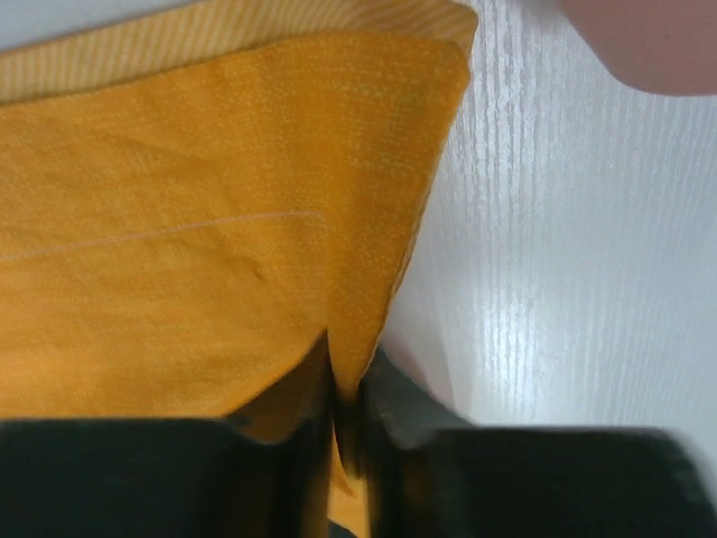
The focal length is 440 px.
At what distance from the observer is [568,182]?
0.13 metres

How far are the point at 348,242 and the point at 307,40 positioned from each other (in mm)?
53

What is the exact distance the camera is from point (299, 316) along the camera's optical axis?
0.497ft

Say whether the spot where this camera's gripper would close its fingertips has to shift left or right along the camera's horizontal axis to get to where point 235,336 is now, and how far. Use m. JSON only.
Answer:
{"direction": "left", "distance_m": 0.042}

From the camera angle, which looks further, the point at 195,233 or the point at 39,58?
the point at 195,233

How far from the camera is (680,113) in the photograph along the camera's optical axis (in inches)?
4.52

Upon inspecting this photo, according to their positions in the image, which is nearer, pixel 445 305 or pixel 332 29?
pixel 332 29

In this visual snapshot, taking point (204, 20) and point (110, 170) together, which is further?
point (110, 170)

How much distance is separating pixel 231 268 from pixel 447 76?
0.09 meters

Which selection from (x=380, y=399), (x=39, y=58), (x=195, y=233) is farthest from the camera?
(x=195, y=233)

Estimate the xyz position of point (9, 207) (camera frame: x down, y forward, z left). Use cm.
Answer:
(-2.0, 13.3, 10.7)

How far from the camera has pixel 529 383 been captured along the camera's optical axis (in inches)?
7.27

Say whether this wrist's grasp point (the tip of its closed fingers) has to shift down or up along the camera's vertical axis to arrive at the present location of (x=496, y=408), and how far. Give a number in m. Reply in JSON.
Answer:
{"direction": "down", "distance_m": 0.041}

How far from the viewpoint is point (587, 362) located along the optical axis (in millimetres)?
176

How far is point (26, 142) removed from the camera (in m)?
0.12

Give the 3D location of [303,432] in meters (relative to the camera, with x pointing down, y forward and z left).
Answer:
(0.024, 0.066, 0.008)

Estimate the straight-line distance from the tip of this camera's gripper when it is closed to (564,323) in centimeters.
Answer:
8.1

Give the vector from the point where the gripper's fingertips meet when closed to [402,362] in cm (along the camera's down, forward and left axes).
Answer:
(1.6, 2.7, -2.1)

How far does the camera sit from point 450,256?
14.4 cm

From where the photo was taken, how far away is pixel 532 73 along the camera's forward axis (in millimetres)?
109

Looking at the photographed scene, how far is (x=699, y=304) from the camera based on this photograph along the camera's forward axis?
0.16m

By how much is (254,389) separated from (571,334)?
12.6 centimetres

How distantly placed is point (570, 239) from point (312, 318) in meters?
0.09

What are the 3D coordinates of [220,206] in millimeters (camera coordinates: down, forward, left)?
(-20, 132, 42)

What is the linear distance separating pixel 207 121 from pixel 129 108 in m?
0.02

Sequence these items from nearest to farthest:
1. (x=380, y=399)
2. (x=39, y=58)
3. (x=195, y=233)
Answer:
1. (x=380, y=399)
2. (x=39, y=58)
3. (x=195, y=233)
